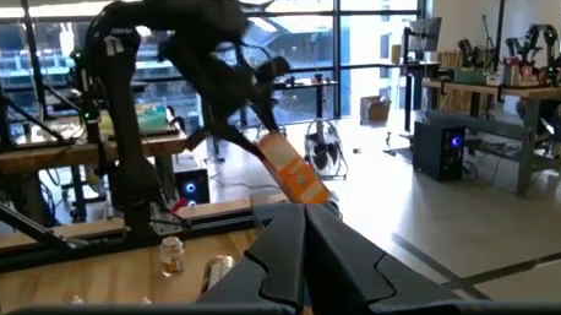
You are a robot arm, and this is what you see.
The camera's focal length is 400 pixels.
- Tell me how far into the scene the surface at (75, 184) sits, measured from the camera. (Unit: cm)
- Somewhere near 240.5 centimetres.
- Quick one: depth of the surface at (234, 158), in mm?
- I'd say 4023 millimetres.
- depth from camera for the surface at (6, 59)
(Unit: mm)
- That's 3330 millimetres.
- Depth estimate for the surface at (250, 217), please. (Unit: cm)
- Around 89.3 centimetres.
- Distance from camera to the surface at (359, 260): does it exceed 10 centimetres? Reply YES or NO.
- NO.
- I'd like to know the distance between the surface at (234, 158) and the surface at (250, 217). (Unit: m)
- roughly 3.158 metres
